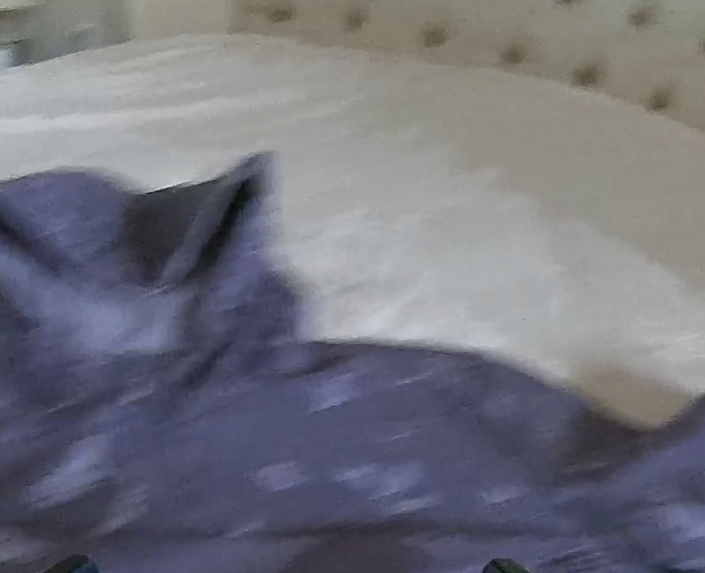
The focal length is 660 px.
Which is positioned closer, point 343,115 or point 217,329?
point 217,329

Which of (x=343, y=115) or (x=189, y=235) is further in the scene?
(x=343, y=115)

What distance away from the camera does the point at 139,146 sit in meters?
0.649

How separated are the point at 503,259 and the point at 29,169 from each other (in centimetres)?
42.4

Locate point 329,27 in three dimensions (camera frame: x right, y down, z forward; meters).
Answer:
(-0.036, -0.516, 1.243)

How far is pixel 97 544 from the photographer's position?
0.215m

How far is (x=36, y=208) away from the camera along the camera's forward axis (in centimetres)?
34.9

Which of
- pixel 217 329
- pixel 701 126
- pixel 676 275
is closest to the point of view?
pixel 217 329

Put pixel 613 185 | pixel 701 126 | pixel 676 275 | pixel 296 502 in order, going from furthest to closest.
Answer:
pixel 701 126
pixel 613 185
pixel 676 275
pixel 296 502

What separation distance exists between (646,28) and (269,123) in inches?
29.75

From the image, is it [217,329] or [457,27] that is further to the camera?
[457,27]

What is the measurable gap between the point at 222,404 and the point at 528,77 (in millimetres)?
1017

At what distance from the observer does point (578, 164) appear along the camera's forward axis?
2.708 ft

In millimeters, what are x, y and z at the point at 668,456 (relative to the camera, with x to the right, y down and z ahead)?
(161, 78, 299)

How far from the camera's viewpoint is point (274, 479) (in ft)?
0.863

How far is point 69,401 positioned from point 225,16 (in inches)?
47.08

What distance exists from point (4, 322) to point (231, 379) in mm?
123

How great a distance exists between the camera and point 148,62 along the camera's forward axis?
3.211 ft

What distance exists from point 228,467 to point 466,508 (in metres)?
0.103

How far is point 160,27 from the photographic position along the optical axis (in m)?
1.330

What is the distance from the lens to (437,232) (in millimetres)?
570

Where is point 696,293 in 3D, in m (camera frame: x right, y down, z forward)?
(0.327, -0.007, 0.572)

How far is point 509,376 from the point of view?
0.361 m
